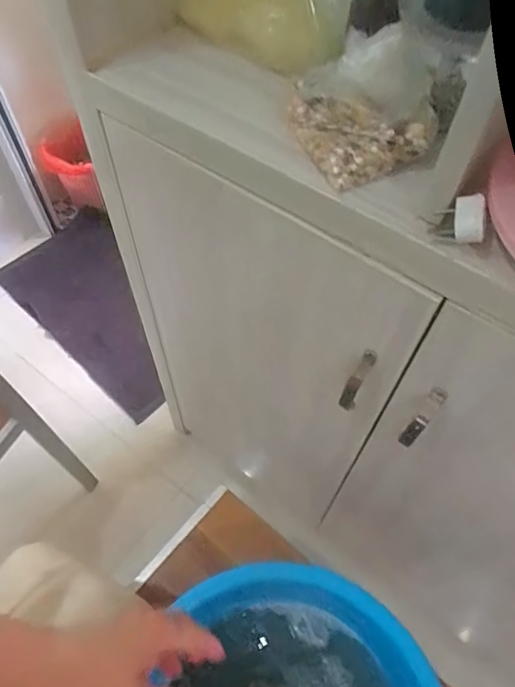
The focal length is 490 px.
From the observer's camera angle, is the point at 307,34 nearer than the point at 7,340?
Yes

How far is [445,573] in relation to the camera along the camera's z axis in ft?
2.342

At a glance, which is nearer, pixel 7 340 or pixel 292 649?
pixel 292 649

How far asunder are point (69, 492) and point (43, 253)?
2.509 ft

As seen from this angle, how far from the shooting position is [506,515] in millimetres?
541

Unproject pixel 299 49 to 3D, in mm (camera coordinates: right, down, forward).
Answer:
(40, -281, 468)

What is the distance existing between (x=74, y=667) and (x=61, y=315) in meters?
1.198

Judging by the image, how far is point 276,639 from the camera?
1.866ft

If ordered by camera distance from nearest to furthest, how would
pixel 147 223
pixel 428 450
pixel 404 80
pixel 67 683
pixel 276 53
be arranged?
pixel 67 683
pixel 404 80
pixel 276 53
pixel 428 450
pixel 147 223

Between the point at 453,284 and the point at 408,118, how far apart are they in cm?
13.2

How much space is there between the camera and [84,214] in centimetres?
150.2

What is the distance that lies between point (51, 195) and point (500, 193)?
1.489 meters

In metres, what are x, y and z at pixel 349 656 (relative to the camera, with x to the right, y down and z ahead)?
(0.104, 0.354, 0.554)

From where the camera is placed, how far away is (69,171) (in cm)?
137.5

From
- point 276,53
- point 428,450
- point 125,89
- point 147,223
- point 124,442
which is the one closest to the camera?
point 125,89

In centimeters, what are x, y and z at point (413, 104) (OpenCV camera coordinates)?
(11.8, -18.0, 37.0)

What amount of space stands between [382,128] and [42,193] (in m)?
1.278

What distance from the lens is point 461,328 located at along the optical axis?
15.01 inches

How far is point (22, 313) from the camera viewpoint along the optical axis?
4.462ft

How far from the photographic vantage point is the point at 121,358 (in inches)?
53.48

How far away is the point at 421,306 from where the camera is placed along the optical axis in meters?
0.392

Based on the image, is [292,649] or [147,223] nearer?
[292,649]

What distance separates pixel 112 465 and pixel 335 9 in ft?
3.326
